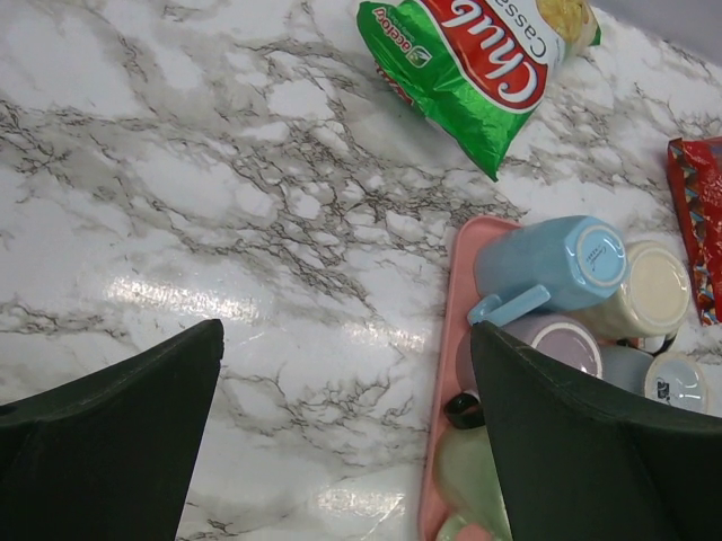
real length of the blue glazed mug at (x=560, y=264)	4.8 inches
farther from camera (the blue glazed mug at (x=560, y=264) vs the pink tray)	The pink tray
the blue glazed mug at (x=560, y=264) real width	2.7 inches
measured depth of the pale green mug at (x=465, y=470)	13.1 inches
